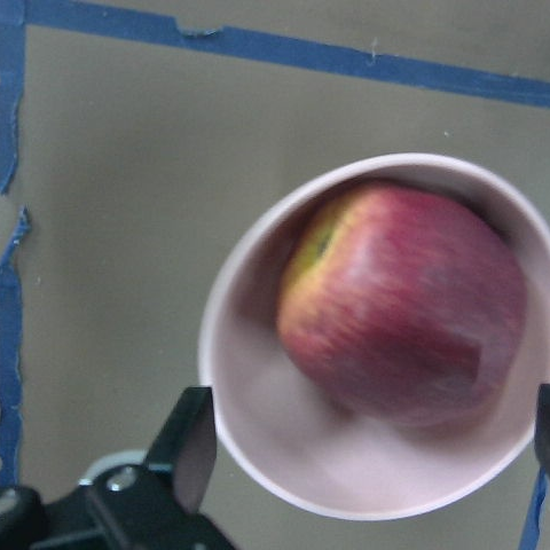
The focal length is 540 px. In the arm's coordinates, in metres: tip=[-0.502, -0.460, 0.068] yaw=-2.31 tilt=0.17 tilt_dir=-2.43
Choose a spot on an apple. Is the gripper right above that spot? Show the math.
Apple: at (402, 298)
Spot straight below the gripper: (368, 392)
Error right in the image ≈ 0.010 m
Error up in the image ≈ 0.031 m
Image right, in the arm's axes = (cos(yaw), sin(yaw)) = (cos(-2.31), sin(-2.31)) = (-0.674, -0.739)
Image up, in the arm's axes = (-sin(yaw), cos(yaw)) = (0.739, -0.674)
Move = error right * image right + error up * image up = 0.010 * (-0.674, -0.739) + 0.031 * (0.739, -0.674) = (0.016, -0.028) m
Target = tip + move = (-0.502, -0.460) + (0.016, -0.028) = (-0.486, -0.488) m
Distance to move = sqrt(0.016^2 + (-0.028)^2) = 0.032 m
Lined up (within 0.02 m)? 0.032 >= 0.02, so no
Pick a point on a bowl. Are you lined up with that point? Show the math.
Bowl: at (334, 463)
Spot straight below the gripper: (368, 392)
Error right in the image ≈ -0.007 m
Error up in the image ≈ -0.038 m
Image right, in the arm's axes = (cos(yaw), sin(yaw)) = (cos(-2.31), sin(-2.31)) = (-0.674, -0.739)
Image up, in the arm's axes = (-sin(yaw), cos(yaw)) = (0.739, -0.674)
Move = error right * image right + error up * image up = -0.007 * (-0.674, -0.739) + (-0.038) * (0.739, -0.674) = (-0.023, 0.031) m
Target = tip + move = (-0.502, -0.460) + (-0.023, 0.031) = (-0.525, -0.429) m
Distance to move = sqrt((-0.023)^2 + 0.031^2) = 0.039 m
Lined up (within 0.02 m)? 0.039 >= 0.02, so no
